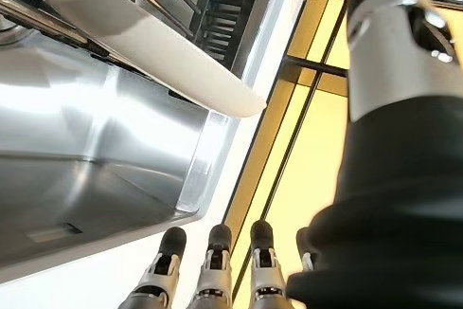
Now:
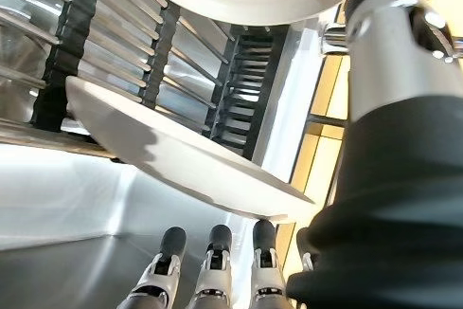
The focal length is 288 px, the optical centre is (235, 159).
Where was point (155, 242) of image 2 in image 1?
[131, 168]
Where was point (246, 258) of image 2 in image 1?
[213, 181]
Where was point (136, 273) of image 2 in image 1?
[111, 189]
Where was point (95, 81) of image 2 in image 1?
out of view
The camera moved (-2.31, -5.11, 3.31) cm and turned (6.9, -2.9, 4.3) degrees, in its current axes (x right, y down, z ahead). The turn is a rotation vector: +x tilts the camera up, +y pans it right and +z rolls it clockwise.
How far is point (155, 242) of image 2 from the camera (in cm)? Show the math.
Match in image 1: (131, 168)
Lens distortion: small
With the camera's turn undone = (131, 168) rotated by (-6.9, 2.9, -4.3) degrees = (148, 210)
Shift in y = 210 − 242 = -32 px
Pixels from centre = 210 − 159 = 51 px
Depth = (focal length × move down − pixels from centre × move ahead) ÷ shift = (288 × (-5.11) − 51 × 3.31) ÷ (-32) = (-1471.68 − 168.81) ÷ (-32) = -1640.49 ÷ (-32) = 51.3 cm
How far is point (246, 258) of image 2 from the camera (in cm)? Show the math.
Match in image 1: (213, 181)
Lens distortion: small
With the camera's turn undone = (213, 181) rotated by (-6.9, 2.9, -4.3) degrees = (230, 217)
Shift in y = 217 − 258 = -41 px
Pixels from centre = 217 − 159 = 58 px
Depth = (focal length × move down − pixels from centre × move ahead) ÷ shift = (288 × (-5.11) − 58 × 3.31) ÷ (-41) = (-1471.68 − 191.98) ÷ (-41) = -1663.66 ÷ (-41) = 40.6 cm
